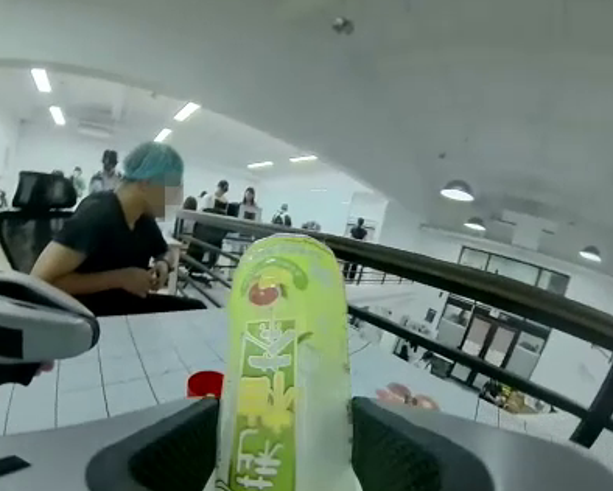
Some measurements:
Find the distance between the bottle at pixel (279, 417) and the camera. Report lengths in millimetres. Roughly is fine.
67
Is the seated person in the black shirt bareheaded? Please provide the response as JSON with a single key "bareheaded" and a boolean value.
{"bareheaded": false}
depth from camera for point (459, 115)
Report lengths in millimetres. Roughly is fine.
3161
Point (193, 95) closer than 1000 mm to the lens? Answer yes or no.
No.
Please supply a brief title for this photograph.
Gripper View in a Busy Indoor Workspace
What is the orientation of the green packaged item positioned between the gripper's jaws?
The green packaged item is upright.
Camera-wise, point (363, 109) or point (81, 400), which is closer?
point (81, 400)
